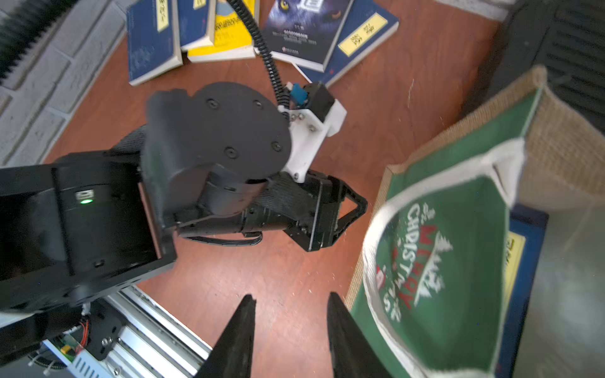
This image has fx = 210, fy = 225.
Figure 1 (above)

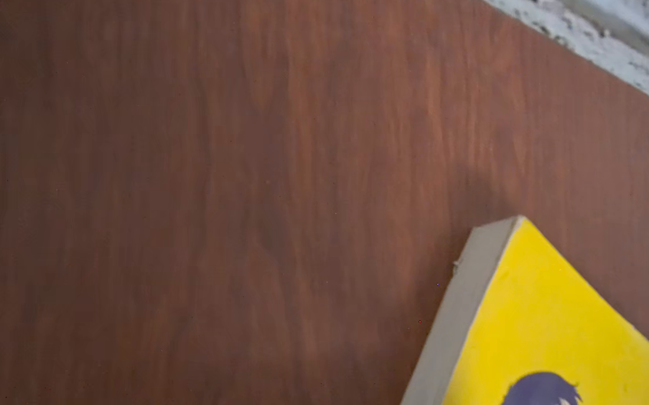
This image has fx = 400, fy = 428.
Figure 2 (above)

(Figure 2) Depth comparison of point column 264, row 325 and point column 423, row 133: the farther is point column 423, row 133.
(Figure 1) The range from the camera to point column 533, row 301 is 0.23 m.
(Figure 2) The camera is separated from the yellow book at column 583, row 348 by 0.11 m.
